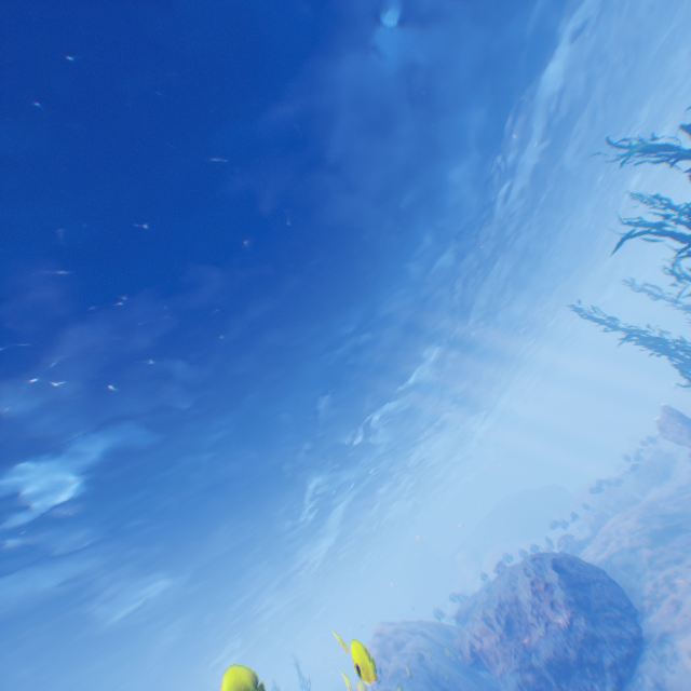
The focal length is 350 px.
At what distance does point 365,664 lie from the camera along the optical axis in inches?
140

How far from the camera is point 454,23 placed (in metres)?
8.97

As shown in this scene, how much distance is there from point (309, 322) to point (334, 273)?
74.2 inches

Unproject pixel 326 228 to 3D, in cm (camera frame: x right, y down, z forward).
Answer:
(-55, -344, 1013)

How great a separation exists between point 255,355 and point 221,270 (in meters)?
3.33

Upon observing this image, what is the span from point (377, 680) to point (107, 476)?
12.3m

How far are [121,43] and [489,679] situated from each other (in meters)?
20.8

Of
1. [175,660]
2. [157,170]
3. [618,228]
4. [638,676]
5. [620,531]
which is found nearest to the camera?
[157,170]

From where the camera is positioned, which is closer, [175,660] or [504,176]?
[504,176]

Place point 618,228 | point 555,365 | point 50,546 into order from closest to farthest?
point 50,546 < point 618,228 < point 555,365

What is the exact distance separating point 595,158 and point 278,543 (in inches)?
1160

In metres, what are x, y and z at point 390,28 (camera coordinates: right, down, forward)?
(1.04, -7.34, 8.01)

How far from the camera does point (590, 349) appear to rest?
69938 mm

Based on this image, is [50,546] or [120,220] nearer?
[120,220]

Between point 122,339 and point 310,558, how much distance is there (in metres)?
27.0

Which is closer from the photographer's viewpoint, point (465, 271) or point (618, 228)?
point (465, 271)

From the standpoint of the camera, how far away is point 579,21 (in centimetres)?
1198

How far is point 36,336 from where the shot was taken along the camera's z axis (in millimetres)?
7008

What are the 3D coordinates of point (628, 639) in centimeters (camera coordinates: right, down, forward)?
(725, 752, 884)

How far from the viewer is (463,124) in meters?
11.3

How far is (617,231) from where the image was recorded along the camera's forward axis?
3116 centimetres

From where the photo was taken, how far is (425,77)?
9.36 m

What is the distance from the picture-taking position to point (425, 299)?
53.2 ft
